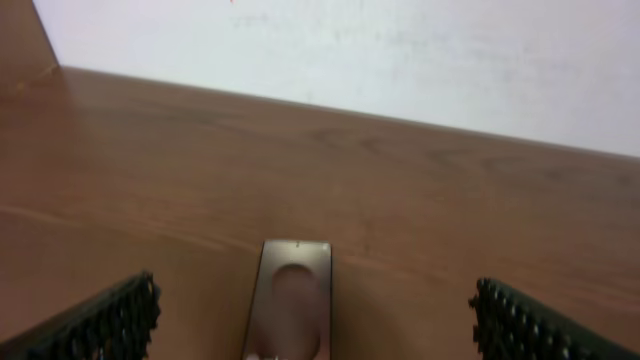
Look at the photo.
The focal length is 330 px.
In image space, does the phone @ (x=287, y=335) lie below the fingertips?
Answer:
yes
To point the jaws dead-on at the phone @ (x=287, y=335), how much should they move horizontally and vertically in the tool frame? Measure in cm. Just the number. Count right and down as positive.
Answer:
(-3.1, 17.7)
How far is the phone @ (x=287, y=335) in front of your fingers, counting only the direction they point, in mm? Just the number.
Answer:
126
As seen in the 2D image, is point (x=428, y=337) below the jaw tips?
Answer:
yes
